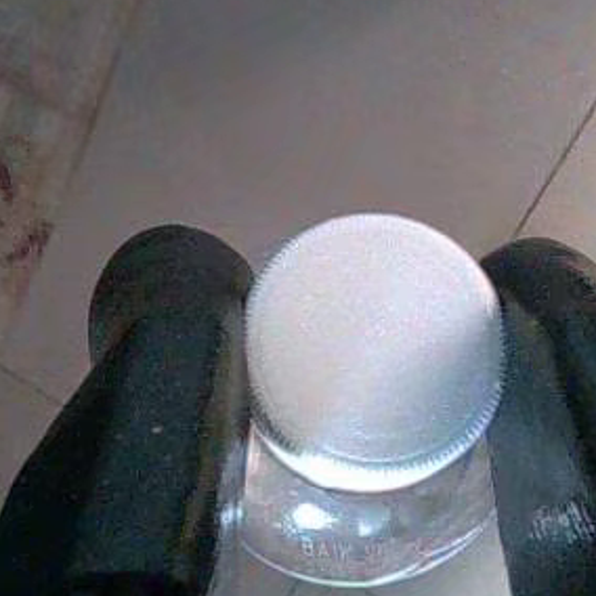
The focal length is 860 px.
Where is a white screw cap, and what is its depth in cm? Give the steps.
Position in the image: (372, 349)
Endpoints: (374, 215), (374, 492)
Size in pixels = 492 - 215 = 277 px
Real size ≈ 2.9 cm
Distance = focal length · real size / size in pixels = 860 · 2.9 / 277 = 9.0 cm
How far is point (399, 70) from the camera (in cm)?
66.9
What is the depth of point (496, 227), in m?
0.671
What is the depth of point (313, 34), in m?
0.677
